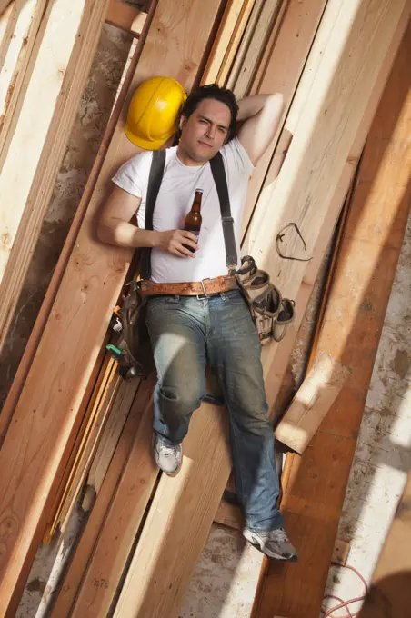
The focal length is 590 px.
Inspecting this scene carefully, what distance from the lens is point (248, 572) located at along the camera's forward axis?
3.64 m

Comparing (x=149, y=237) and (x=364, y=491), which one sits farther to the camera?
(x=364, y=491)

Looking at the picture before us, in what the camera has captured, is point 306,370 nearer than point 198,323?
No

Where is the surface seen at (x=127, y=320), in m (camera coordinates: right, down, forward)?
(-0.41, 0.06, 3.07)

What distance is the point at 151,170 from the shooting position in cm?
299

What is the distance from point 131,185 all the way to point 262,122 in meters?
0.78

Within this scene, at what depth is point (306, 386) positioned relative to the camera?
3.41m

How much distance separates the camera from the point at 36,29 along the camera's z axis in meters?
2.61

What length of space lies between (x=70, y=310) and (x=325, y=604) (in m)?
2.38

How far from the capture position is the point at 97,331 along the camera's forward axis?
321cm

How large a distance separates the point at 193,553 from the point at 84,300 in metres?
1.52

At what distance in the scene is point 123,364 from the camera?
126 inches

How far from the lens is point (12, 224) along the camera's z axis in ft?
8.84

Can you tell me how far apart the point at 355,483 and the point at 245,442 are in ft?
3.13

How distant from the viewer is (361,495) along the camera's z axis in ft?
12.0

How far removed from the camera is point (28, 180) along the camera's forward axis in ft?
8.61

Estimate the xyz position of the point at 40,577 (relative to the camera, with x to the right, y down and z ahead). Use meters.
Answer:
(-1.01, 1.65, 3.60)

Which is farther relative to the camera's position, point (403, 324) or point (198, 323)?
point (403, 324)

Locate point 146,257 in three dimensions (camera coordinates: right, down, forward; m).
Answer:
(-0.31, -0.27, 3.11)

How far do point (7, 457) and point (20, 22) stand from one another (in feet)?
7.12

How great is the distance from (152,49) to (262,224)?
1116mm
